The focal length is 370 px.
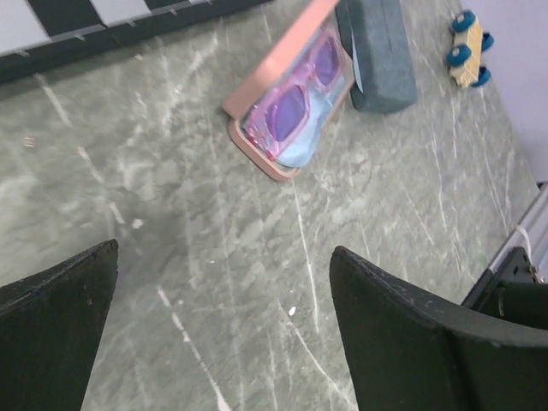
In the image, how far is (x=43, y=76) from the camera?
0.717 feet

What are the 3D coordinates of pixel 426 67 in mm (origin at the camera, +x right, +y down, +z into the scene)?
(193, -176, 490)

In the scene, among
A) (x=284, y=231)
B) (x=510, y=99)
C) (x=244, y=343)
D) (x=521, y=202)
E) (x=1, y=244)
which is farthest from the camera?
(x=510, y=99)

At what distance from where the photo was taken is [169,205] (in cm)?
25.5

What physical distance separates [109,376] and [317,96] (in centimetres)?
27.4

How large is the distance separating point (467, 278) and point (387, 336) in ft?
1.39

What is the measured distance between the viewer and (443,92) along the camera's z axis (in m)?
0.50

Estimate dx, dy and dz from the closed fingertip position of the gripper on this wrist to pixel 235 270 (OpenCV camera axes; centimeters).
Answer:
(-0.9, 3.0, 12.9)

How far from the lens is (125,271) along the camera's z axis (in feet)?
0.75

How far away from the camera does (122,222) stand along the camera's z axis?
234mm

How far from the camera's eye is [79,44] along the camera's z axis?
0.21m

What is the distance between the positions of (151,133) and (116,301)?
11.7 centimetres

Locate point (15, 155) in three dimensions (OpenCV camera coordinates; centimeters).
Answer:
(-15.2, -3.0, 20.3)

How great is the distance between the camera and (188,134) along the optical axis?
0.27 meters

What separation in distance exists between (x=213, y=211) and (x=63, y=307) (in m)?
0.18

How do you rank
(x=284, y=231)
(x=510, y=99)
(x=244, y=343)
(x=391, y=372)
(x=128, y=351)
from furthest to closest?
(x=510, y=99) → (x=284, y=231) → (x=244, y=343) → (x=128, y=351) → (x=391, y=372)

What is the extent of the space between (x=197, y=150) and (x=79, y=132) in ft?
0.27

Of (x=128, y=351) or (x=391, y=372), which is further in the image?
(x=128, y=351)

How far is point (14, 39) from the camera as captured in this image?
19.4 centimetres

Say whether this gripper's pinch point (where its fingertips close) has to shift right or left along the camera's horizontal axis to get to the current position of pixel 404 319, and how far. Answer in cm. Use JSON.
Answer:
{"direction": "right", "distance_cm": 5.0}

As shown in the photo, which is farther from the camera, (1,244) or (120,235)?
(120,235)

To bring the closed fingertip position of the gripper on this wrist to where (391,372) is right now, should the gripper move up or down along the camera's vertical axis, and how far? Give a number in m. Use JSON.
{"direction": "down", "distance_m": 0.022}

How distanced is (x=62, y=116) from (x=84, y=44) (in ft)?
0.15

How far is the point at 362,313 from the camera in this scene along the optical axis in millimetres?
112

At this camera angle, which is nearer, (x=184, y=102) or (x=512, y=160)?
(x=184, y=102)

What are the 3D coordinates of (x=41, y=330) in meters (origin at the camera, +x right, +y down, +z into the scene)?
(-0.058, 0.031, 0.086)

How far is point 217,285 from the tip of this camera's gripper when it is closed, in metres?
0.13
